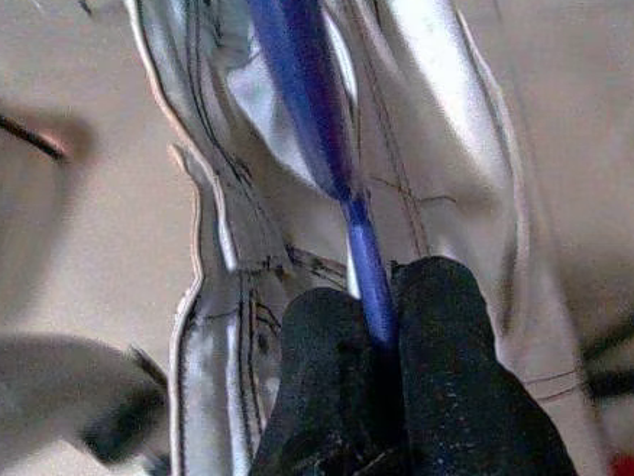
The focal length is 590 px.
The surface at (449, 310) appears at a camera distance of 7.7 centimeters.
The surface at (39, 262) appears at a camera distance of 100.2 centimeters.
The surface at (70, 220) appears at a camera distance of 103.0 centimeters.
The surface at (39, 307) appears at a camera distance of 96.3 centimeters.
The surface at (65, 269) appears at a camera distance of 98.7 centimeters.
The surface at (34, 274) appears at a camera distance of 99.4 centimeters.
